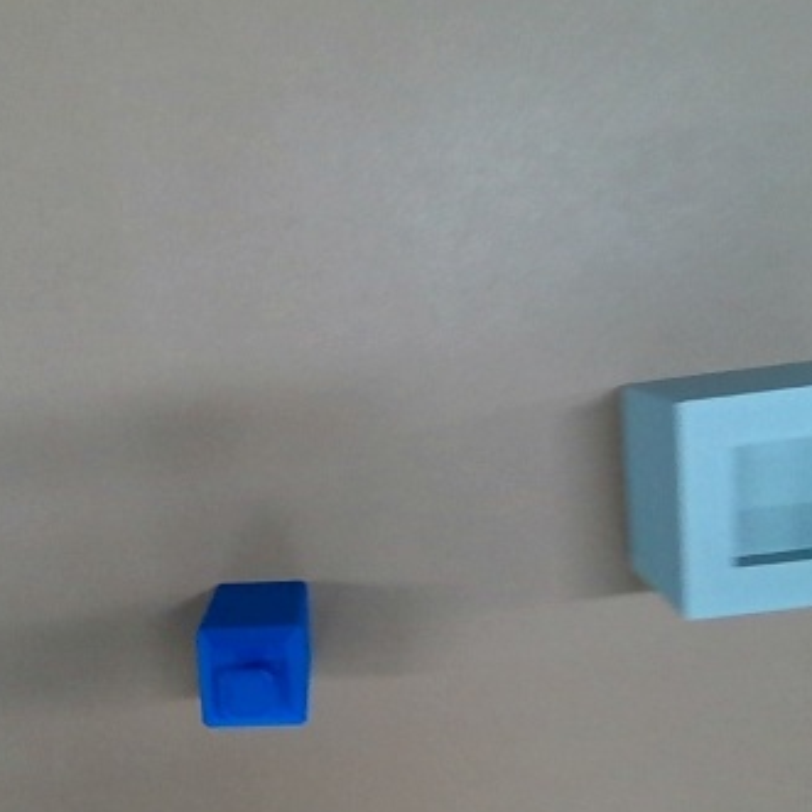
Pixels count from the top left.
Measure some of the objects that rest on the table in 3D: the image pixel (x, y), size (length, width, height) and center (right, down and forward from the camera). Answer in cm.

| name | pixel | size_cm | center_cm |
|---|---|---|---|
| blue block | [253, 643] | [5.0, 4.7, 7.2] | [-6.6, 10.9, 42.0] |

